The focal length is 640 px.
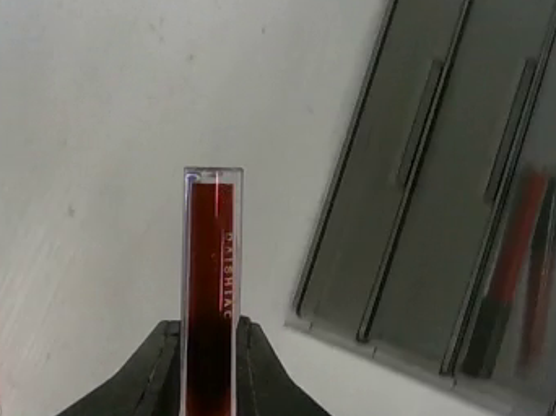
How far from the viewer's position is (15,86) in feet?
0.857

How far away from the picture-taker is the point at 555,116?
0.300 meters

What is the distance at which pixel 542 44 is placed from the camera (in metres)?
0.315

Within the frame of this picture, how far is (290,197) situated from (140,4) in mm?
133

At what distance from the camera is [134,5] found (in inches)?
11.47

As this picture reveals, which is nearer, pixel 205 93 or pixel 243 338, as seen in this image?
pixel 243 338

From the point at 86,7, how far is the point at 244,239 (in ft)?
0.465

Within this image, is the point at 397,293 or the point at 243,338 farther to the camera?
the point at 397,293

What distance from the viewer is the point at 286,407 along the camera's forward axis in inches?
3.55

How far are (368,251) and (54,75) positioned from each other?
0.183 metres

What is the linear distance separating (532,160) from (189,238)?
0.214 metres

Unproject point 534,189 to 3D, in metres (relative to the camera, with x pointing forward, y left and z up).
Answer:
(0.296, -0.115, 0.008)

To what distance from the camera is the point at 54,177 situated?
0.276 m

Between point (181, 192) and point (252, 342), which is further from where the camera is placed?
point (181, 192)

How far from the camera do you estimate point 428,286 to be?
0.320 metres

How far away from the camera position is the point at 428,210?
0.332 meters

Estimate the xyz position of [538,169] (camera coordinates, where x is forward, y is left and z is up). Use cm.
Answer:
(29.7, -11.8, 1.7)

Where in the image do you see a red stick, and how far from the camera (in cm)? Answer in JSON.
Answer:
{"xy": [212, 257], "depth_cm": 13.5}
